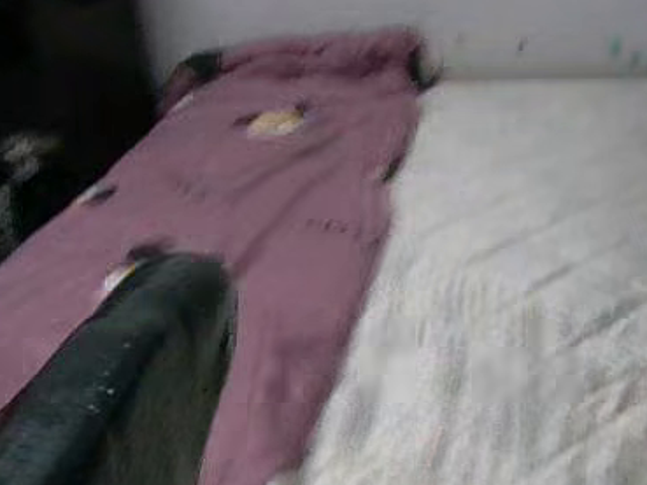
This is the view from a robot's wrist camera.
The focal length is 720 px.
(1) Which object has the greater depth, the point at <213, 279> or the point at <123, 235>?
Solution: the point at <123, 235>
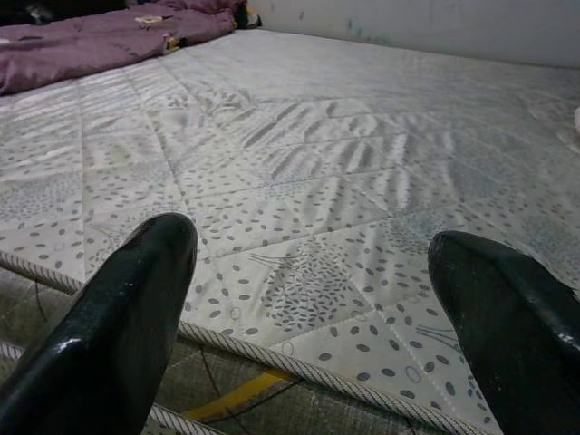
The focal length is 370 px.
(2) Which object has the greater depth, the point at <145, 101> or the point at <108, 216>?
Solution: the point at <145, 101>
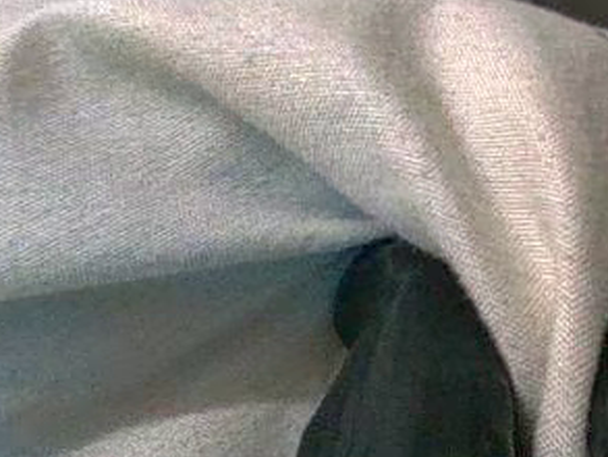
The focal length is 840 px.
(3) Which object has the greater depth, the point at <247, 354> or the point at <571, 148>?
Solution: the point at <247, 354>
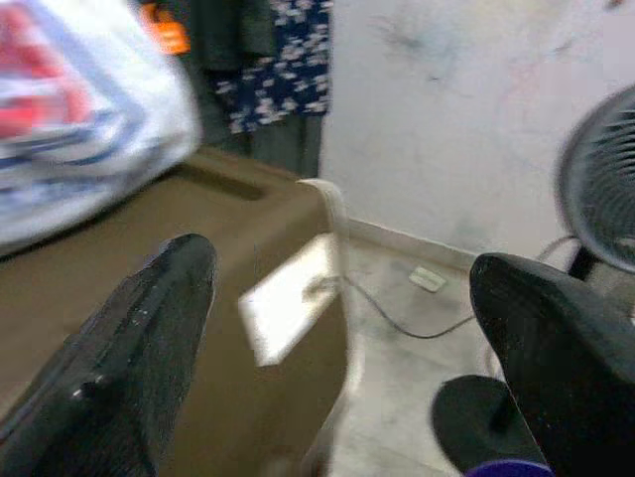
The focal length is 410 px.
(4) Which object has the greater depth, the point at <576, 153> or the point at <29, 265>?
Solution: the point at <576, 153>
